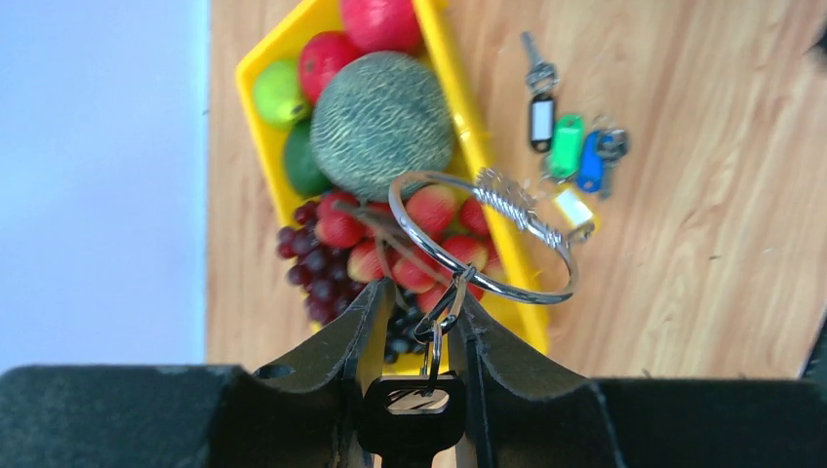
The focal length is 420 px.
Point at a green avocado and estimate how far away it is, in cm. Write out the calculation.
Pixel: (311, 184)
Edges: (291, 130), (314, 195)
Size in pixels = √((314 − 291)² + (195 − 130)²) = 69 px
Physical size ≈ 6.9 cm
Distance = focal length × physical size / size in pixels = 420 × 6.9 / 69 = 42.0 cm
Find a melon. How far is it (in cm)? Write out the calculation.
Pixel: (383, 129)
Edges: (315, 159), (442, 92)
Size in pixels = √((442 − 315)² + (159 − 92)²) = 144 px
Physical size ≈ 11.1 cm
Distance = focal length × physical size / size in pixels = 420 × 11.1 / 144 = 32.4 cm
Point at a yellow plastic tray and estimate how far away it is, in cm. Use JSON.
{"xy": [524, 314], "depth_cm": 31.4}
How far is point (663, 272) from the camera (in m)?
0.31
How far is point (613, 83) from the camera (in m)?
0.32
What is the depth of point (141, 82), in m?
0.56
